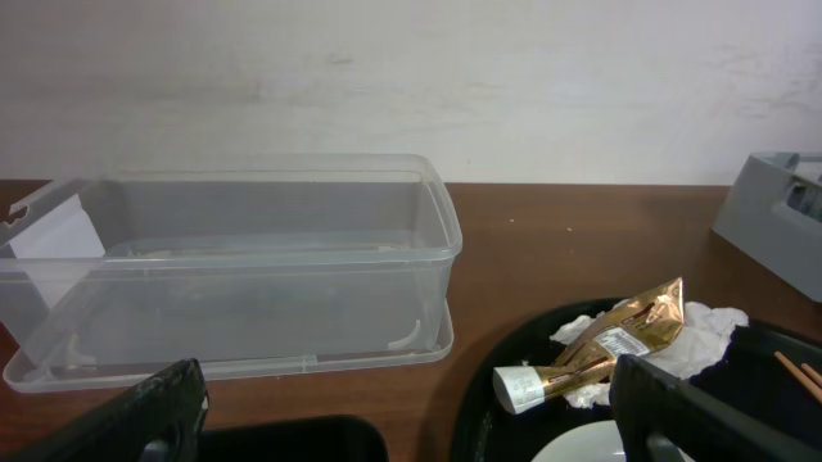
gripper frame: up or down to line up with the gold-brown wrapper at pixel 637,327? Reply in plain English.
In the gripper's frame, the vertical direction toward the gold-brown wrapper at pixel 637,327 is down.
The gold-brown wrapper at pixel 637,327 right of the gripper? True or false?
true
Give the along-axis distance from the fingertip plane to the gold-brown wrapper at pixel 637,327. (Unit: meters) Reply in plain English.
The fingertips would draw even with the gold-brown wrapper at pixel 637,327 after a forward move of 0.170 m.
